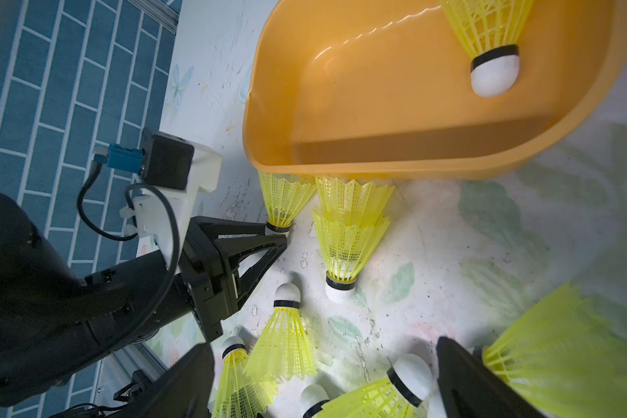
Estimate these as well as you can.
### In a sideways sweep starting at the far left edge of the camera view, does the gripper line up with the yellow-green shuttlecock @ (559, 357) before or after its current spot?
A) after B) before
A

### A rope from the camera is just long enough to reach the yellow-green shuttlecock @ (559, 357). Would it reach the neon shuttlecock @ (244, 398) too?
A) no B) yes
A

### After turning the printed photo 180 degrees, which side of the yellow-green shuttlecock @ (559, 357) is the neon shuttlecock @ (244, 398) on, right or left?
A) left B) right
B

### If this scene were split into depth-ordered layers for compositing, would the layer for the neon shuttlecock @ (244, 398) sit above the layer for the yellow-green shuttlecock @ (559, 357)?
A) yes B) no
B

